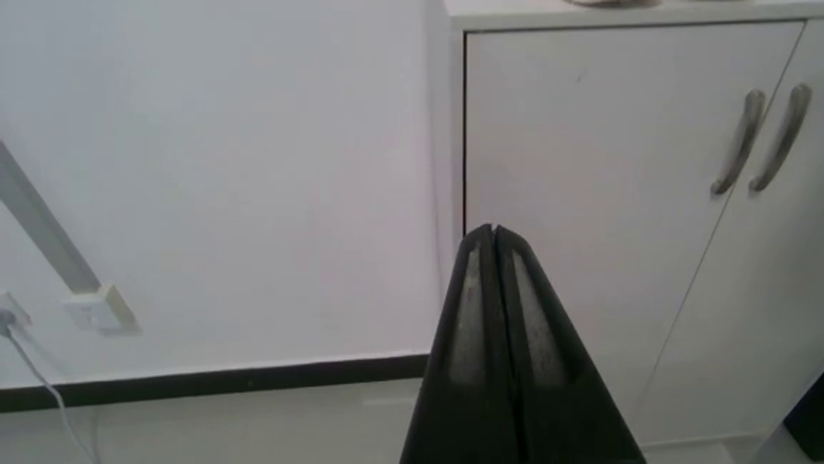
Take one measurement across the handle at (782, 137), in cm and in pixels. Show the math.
Real size ~ 10.5 cm
Endpoints: (758, 192), (806, 86)
Apparent size = sqrt((806 - 758)**2 + (192 - 86)**2) = 116 px
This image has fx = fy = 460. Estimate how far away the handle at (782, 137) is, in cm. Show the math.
Distance = focal length * real size / apparent size = 460 * 10.5 / 116 = 41.6 cm
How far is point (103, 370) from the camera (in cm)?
93.4
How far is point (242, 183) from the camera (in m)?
0.73
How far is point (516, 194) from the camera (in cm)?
44.8
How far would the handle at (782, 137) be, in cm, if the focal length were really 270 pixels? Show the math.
Distance = focal length * real size / apparent size = 270 * 10.5 / 116 = 24.4 cm
